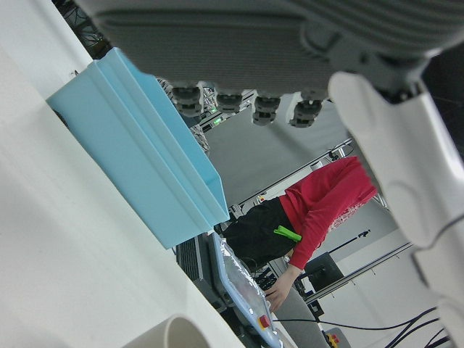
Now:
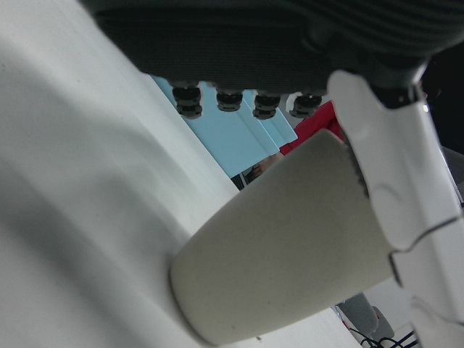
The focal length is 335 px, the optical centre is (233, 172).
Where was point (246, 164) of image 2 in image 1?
[181, 238]
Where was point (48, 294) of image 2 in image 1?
out of view
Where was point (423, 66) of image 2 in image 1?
on the gripper
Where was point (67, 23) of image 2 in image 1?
[5, 155]
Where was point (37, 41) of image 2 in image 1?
out of view
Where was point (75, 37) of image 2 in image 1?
[9, 170]
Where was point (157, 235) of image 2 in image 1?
out of view
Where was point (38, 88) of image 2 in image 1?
out of view
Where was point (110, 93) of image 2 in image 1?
[34, 223]
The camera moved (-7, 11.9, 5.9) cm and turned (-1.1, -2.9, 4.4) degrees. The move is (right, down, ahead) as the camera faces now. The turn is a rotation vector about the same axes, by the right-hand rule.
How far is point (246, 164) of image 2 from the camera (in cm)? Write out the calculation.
In image 1: (181, 238)
Lens distortion: small
Without the rotation = (181, 238) rotated by (1.1, 2.9, -4.4) degrees = (203, 234)
Parallax in y = 234 − 164 = 70 px
Pixels from centre = 234 − 172 = 62 px
Depth = (focal length × move down − pixels from centre × move ahead) ÷ parallax = (335 × 11.9 − 62 × 5.9) ÷ 70 = (3986.5 − 365.8) ÷ 70 = 3620.7 ÷ 70 = 51.7 cm
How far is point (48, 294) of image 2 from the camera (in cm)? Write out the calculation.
In image 1: out of view, so can't triangulate
Estimated depth ≈ 10.2 cm
